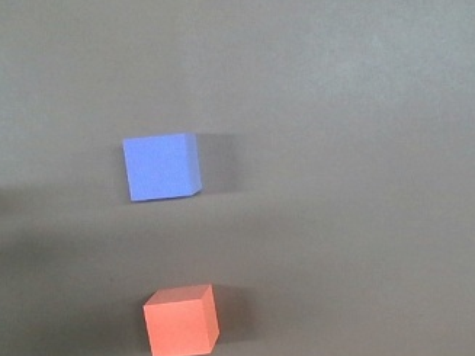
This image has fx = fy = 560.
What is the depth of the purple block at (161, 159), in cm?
53.4
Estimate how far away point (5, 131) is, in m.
0.592
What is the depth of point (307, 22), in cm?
56.3
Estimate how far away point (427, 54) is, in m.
0.569
